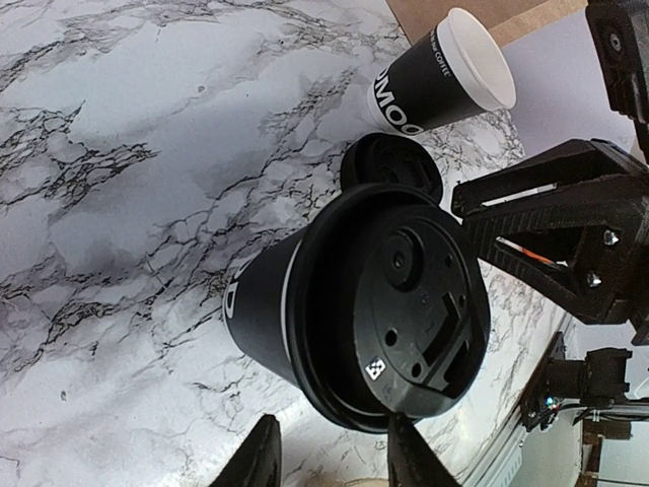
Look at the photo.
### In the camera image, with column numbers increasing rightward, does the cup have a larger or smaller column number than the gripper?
Larger

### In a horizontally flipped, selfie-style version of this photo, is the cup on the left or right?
Left

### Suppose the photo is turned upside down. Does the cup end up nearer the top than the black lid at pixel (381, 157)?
No

